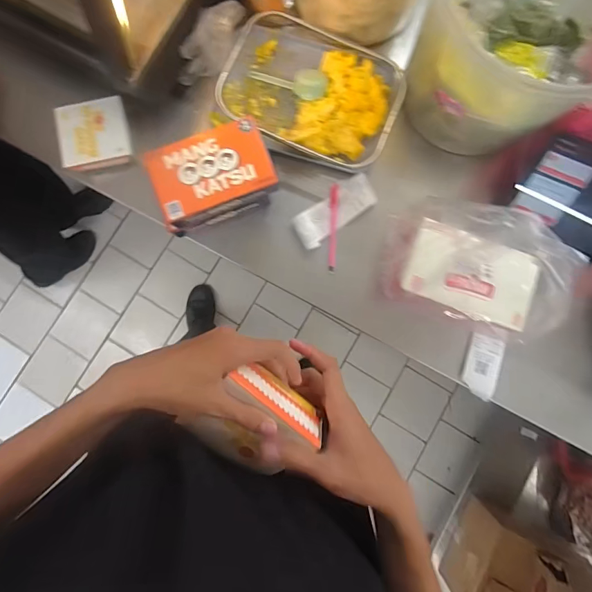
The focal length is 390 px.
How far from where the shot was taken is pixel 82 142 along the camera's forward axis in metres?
0.605

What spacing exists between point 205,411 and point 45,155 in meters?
0.689

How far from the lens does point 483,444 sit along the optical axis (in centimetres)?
136.8

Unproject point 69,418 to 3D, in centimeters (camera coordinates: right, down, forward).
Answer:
(-19.0, 9.9, 33.6)

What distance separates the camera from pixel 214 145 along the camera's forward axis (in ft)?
1.776

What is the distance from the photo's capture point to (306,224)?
63.9 cm

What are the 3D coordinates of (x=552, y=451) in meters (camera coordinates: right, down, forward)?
(0.750, 0.442, 1.206)

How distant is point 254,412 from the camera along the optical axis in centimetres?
36.1

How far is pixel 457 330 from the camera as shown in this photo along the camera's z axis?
2.215ft

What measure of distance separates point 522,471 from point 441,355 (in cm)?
86.3

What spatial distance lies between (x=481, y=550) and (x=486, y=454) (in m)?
0.331

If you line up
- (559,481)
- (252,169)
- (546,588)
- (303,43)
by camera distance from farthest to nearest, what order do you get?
(559,481) > (546,588) > (303,43) > (252,169)

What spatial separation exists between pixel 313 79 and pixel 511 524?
56.80 inches

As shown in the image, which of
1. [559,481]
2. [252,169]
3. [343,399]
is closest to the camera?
[343,399]

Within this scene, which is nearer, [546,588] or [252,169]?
[252,169]

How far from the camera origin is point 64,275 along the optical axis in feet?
4.545

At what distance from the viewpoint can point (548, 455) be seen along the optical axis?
1.217 meters

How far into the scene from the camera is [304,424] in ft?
1.240

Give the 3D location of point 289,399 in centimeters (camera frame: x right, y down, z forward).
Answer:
(-0.7, 9.6, 38.7)

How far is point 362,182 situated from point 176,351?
17.24 inches

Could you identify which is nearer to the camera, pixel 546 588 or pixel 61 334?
pixel 546 588

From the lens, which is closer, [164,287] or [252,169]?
[252,169]

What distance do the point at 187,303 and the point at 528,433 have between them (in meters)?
1.187
